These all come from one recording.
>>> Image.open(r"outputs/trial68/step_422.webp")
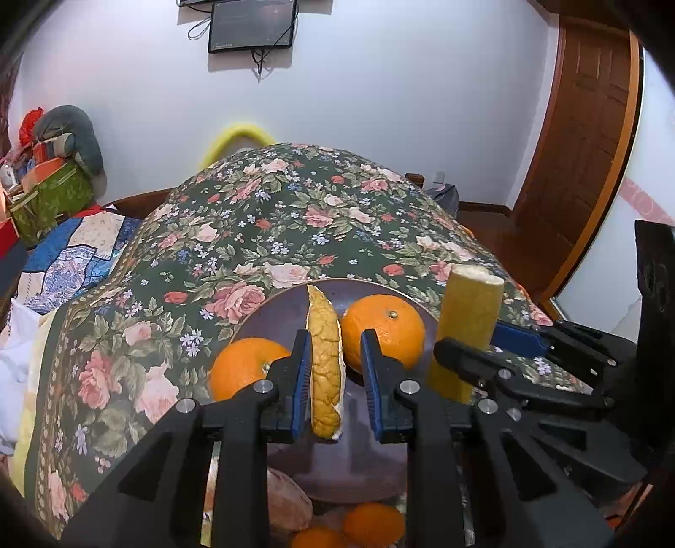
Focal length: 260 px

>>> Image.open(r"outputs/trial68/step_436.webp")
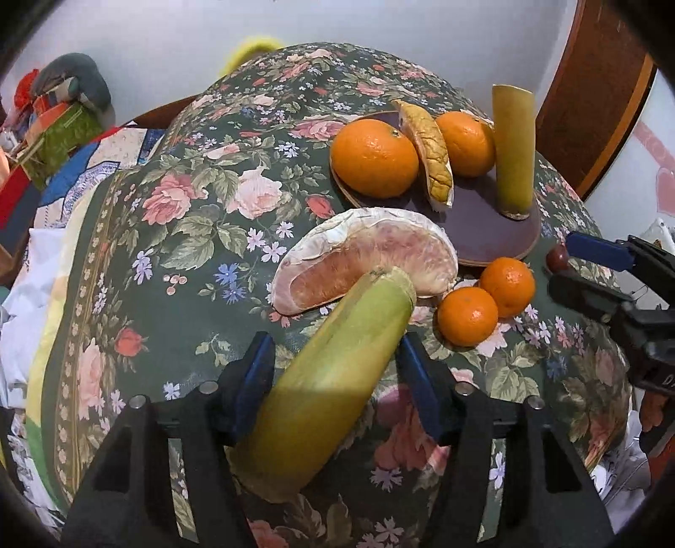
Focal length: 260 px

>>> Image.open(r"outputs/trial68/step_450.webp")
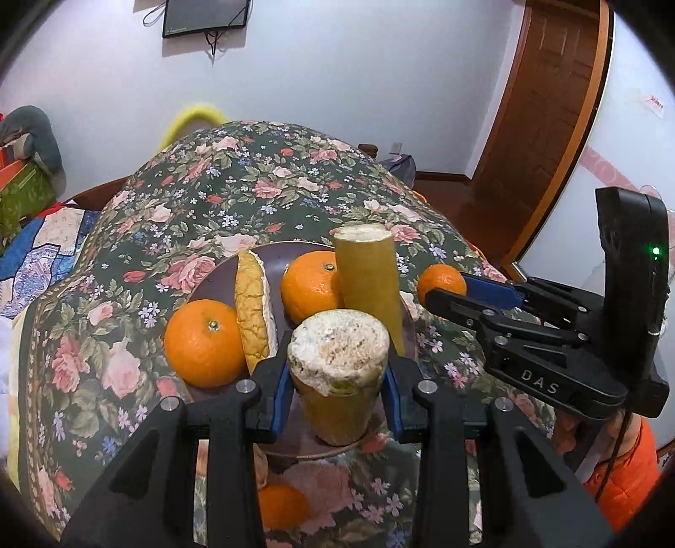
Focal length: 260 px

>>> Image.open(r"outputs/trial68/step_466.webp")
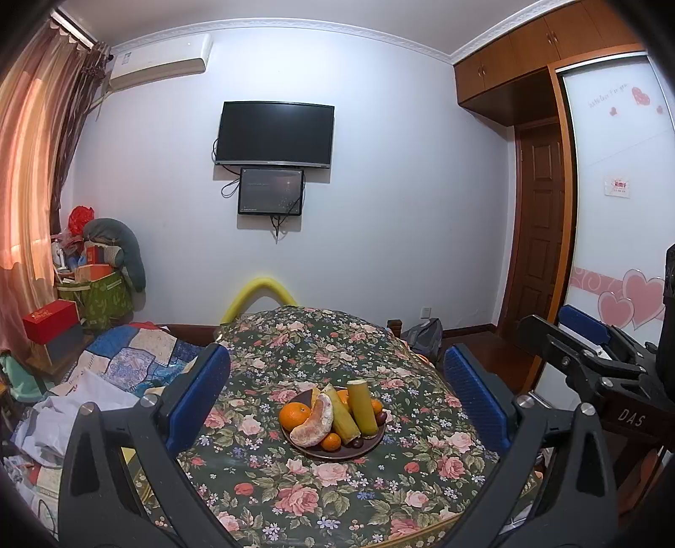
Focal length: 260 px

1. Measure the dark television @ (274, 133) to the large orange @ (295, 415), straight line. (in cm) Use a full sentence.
The dark television @ (274, 133) and the large orange @ (295, 415) are 150.8 cm apart.
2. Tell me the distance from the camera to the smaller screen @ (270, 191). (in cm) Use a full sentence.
The distance from the camera to the smaller screen @ (270, 191) is 146.4 cm.
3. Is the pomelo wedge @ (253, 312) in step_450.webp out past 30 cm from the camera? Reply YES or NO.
NO
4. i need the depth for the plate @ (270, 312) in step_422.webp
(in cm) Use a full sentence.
From the lens, the plate @ (270, 312) in step_422.webp is about 21.5 cm away.
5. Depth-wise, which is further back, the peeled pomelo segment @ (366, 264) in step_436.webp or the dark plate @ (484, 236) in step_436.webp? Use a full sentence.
Looking at the peeled pomelo segment @ (366, 264) in step_436.webp and the dark plate @ (484, 236) in step_436.webp, the one further back is the dark plate.
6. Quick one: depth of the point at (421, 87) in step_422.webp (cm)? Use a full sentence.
The estimated depth of the point at (421, 87) in step_422.webp from the camera is 114.5 cm.
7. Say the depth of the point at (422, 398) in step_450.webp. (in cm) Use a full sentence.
The estimated depth of the point at (422, 398) in step_450.webp from the camera is 7.2 cm.
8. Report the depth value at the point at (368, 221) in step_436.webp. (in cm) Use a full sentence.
Along the camera's viewing axis, the point at (368, 221) in step_436.webp is 12.9 cm out.
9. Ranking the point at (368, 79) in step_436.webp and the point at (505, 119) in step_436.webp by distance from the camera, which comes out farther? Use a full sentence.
Between the point at (368, 79) in step_436.webp and the point at (505, 119) in step_436.webp, the object deeper in the scene is the point at (368, 79) in step_436.webp.
